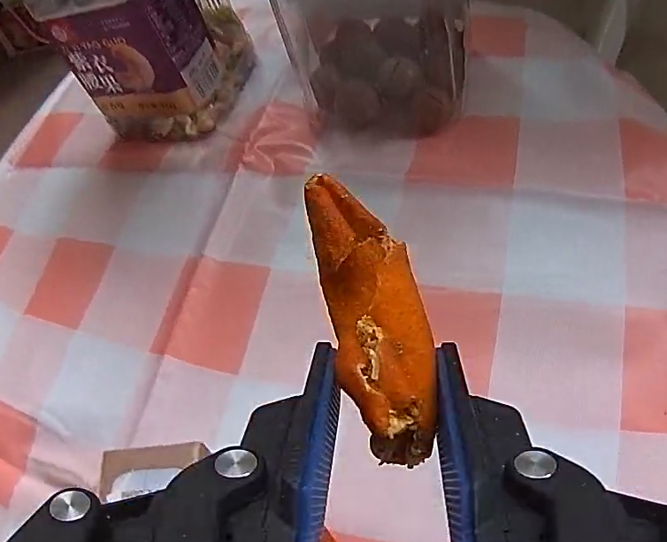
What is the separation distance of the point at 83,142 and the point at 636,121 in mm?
378

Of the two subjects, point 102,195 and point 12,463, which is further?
point 102,195

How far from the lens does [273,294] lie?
263mm

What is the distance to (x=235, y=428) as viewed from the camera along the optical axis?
23.3 centimetres

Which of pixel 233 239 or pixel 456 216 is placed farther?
pixel 233 239

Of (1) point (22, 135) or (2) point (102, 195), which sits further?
(1) point (22, 135)

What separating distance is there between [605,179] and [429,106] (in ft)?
0.34

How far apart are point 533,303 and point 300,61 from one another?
0.17 metres

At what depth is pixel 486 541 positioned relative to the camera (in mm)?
65

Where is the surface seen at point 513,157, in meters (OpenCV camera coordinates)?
(0.093, -0.058, 0.269)

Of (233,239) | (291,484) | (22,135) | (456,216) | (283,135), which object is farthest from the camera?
(22,135)

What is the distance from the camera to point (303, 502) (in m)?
0.07

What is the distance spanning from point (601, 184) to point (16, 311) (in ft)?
1.15

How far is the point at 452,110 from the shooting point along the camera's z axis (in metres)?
0.29

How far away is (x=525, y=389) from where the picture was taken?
210 millimetres

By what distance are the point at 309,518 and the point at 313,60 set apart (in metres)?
0.25

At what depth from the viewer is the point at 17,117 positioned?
988 mm

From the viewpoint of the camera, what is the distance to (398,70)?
0.27 metres

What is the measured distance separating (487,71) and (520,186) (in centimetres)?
9.5

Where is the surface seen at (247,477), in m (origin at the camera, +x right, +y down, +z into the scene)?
(-0.013, 0.031, 0.077)

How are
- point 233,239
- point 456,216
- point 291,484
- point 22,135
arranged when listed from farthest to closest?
point 22,135 → point 233,239 → point 456,216 → point 291,484

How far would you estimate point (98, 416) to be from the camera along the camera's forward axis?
0.828 feet

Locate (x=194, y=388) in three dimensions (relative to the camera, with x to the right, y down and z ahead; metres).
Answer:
(-0.066, 0.056, 0.248)
